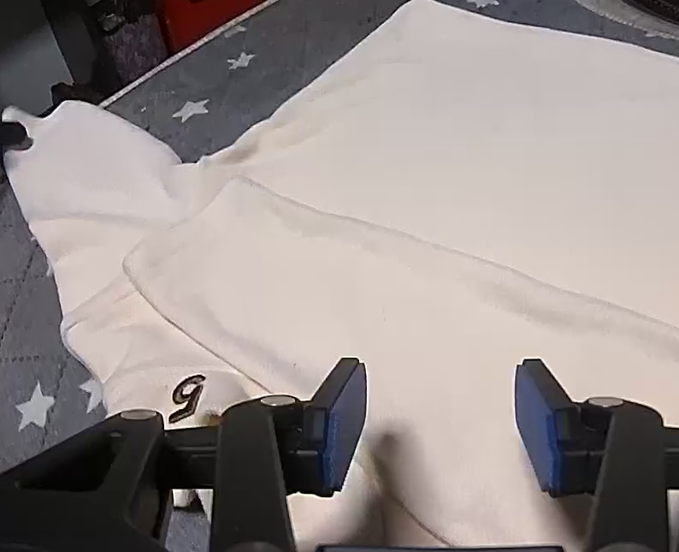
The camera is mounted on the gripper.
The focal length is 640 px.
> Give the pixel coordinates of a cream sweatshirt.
x=491, y=175
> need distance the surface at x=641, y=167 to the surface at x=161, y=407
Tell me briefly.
distance from the surface at x=641, y=167 to the surface at x=161, y=407 is roughly 224 millimetres
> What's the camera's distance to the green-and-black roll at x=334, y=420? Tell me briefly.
I can't answer that: there isn't a green-and-black roll in the photo.
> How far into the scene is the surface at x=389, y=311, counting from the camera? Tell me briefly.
The distance between the lens and the surface at x=389, y=311 is 236 millimetres.
